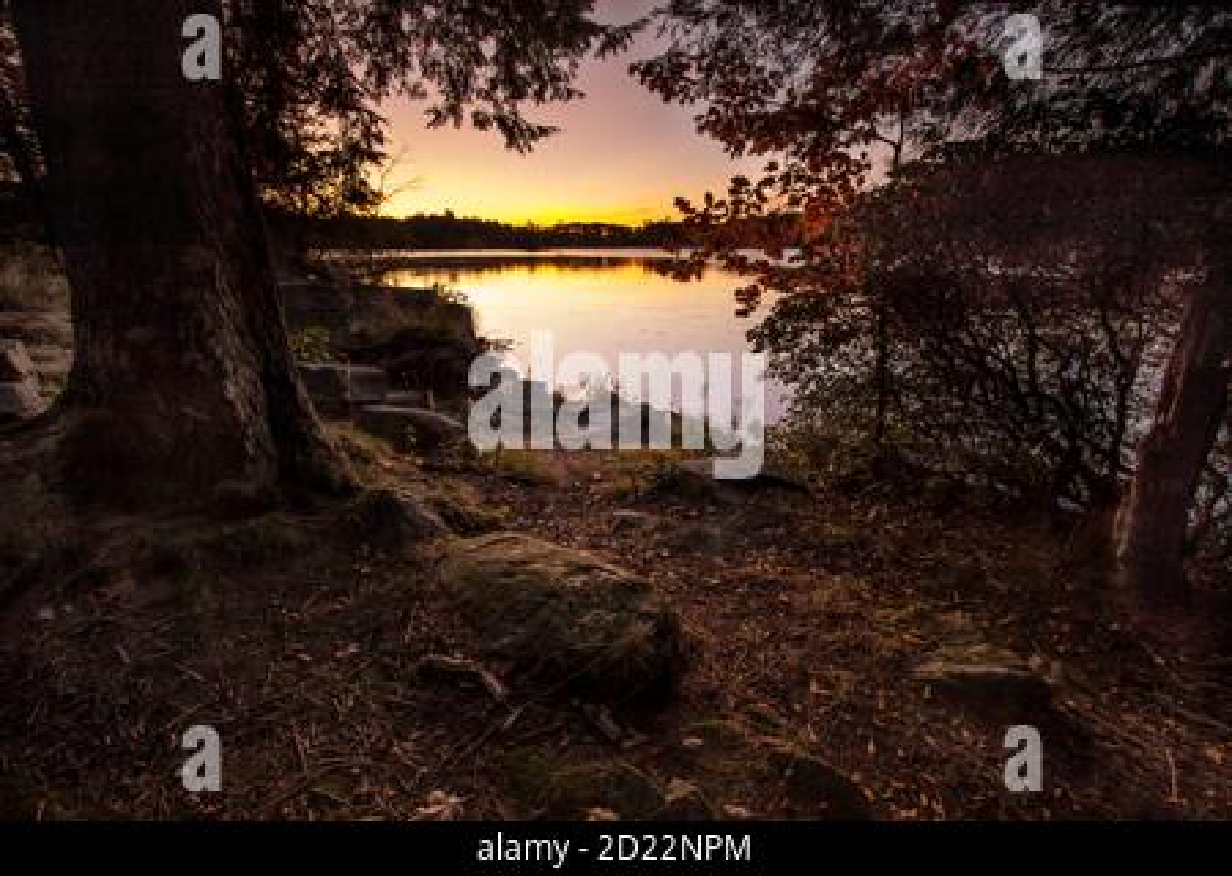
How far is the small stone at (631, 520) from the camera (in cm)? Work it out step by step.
Opposite edges: (611, 521), (652, 521)
Actual size ≈ 30.8 cm
Size in pixels = 652 - 611 = 41 px
Focal length ≈ 770 px
Distance = focal length × actual size / size in pixels = 770 × 30.8 / 41 = 578.4 cm
